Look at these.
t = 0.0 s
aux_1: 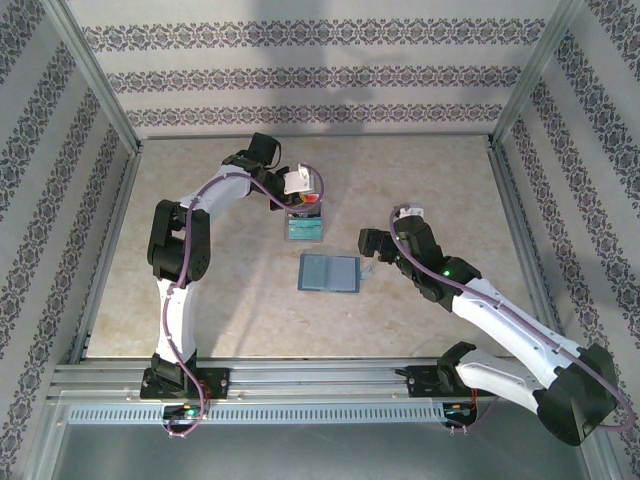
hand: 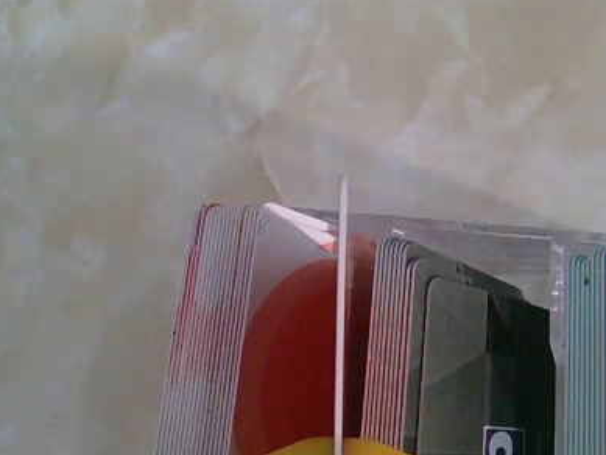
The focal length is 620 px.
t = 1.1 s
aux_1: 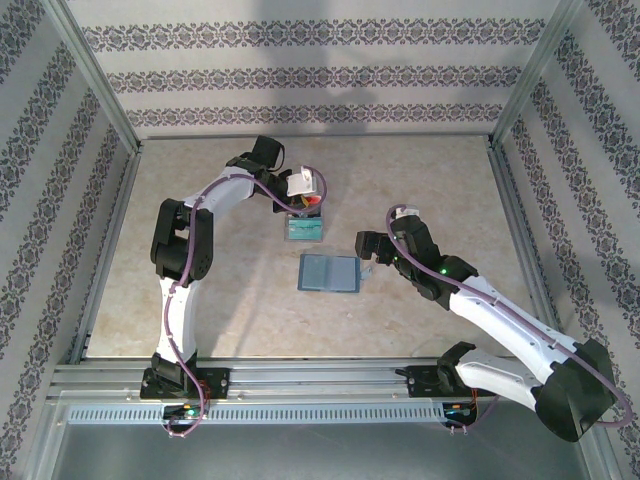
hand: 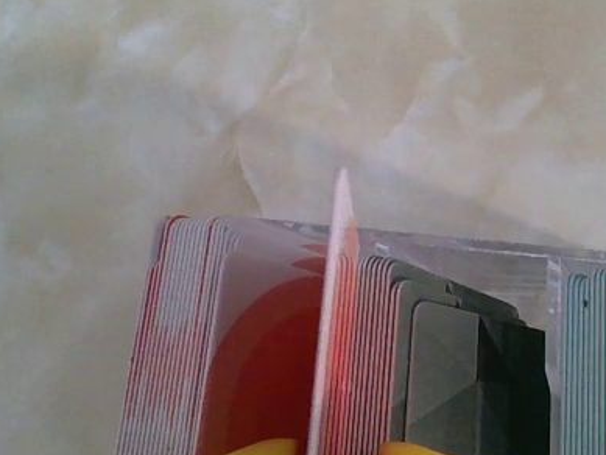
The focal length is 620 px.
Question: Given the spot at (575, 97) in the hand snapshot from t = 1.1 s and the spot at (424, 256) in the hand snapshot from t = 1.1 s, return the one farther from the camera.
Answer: spot at (575, 97) in the hand snapshot from t = 1.1 s

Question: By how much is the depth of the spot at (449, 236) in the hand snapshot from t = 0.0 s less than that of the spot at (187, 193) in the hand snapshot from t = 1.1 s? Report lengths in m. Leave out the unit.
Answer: 0.067

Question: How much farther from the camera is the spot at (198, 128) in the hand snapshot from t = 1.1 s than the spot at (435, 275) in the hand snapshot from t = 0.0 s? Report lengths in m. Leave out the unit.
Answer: 0.083

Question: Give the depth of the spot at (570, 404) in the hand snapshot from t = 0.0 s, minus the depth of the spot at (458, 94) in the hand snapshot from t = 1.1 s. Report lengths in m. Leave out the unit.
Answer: -0.068

